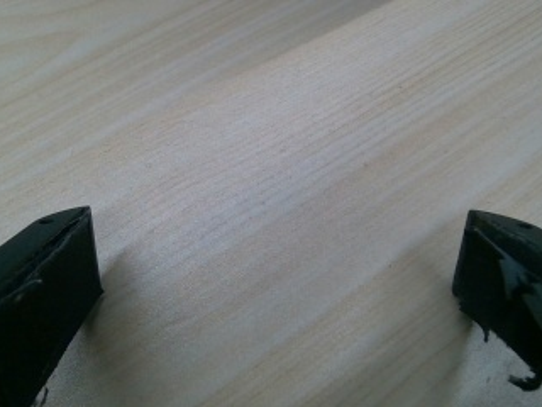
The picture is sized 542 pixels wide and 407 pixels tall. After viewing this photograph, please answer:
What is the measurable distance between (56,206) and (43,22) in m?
0.08

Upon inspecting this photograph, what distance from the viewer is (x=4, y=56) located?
0.416ft

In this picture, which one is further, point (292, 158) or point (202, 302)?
point (292, 158)

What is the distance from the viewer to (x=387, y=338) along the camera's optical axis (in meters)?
0.09

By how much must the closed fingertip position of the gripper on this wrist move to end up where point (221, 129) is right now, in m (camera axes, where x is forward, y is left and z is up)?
(0.004, 0.017, 0.031)

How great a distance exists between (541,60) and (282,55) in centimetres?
9.4

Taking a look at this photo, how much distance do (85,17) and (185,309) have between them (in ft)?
0.40

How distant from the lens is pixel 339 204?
109 millimetres

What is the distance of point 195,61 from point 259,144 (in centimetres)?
4.3

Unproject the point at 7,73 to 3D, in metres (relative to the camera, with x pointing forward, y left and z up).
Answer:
(0.123, 0.094, 0.046)

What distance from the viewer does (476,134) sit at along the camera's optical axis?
0.406ft

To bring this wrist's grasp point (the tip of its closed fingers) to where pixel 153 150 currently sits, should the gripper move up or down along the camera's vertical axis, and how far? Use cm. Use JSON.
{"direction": "up", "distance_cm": 2.4}

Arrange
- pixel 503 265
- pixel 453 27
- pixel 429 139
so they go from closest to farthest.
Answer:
pixel 503 265 → pixel 429 139 → pixel 453 27

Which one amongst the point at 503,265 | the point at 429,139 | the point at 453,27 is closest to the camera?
the point at 503,265

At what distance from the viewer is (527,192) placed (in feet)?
0.38

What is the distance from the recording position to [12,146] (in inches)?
4.35

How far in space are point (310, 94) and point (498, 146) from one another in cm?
6.2

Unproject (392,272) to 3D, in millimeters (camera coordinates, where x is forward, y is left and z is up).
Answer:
(101, -32, -18)

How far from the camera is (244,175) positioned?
0.365 feet

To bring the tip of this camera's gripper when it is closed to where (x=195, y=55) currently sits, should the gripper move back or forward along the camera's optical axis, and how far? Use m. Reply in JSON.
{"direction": "forward", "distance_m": 0.018}

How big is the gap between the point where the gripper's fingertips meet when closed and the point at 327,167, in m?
0.03

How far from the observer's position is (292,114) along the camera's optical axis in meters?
0.12

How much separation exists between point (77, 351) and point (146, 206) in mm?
42

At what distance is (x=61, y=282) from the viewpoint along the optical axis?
6.8 cm

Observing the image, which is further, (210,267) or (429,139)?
(429,139)

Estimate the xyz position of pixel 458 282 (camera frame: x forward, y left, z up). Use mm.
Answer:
(96, -47, -20)

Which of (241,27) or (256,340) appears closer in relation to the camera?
(256,340)
